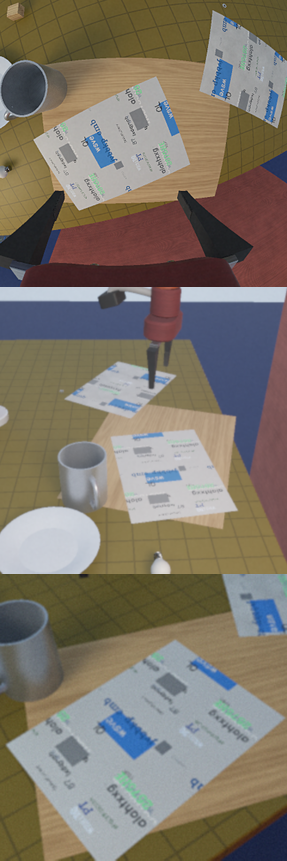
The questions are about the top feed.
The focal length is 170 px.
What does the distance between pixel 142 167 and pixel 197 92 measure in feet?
0.675

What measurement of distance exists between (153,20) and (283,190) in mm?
945

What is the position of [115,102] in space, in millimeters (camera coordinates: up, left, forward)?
(83, 54, 331)

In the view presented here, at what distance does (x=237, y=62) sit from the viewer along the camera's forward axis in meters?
0.342

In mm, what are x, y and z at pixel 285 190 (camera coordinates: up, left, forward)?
(-223, -766, 672)

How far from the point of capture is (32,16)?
24.5 centimetres

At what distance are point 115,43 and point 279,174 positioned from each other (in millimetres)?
2398

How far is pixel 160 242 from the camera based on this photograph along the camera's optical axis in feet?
2.192

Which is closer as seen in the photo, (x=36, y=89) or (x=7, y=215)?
(x=36, y=89)

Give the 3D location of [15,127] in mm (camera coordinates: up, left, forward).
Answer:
(39, 285, 309)

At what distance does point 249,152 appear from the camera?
0.415 meters

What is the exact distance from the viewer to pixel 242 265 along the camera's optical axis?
0.440 metres

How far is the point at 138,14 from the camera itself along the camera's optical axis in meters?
0.286

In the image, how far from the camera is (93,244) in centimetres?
72.3

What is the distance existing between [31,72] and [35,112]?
116 mm

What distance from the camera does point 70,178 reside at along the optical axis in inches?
14.23

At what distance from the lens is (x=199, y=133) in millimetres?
376

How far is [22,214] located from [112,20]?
54.5 cm

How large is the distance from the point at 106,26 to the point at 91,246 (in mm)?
879
